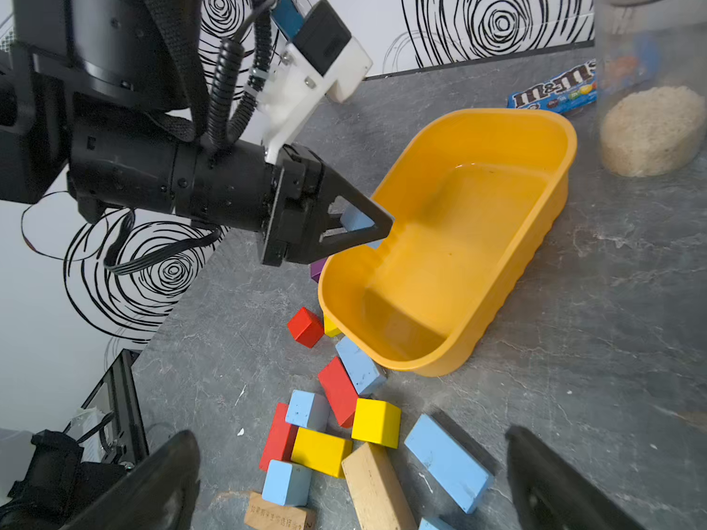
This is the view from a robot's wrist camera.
State whether the yellow bin at (472, 192) appears to the left or right of the gripper in the photo. right
Which side of the gripper jaws is the blue cube at (286, 487) on in the image, right or left? left
Does the jar lie farther from the camera than the blue cube at (286, 487), or closer to it? closer
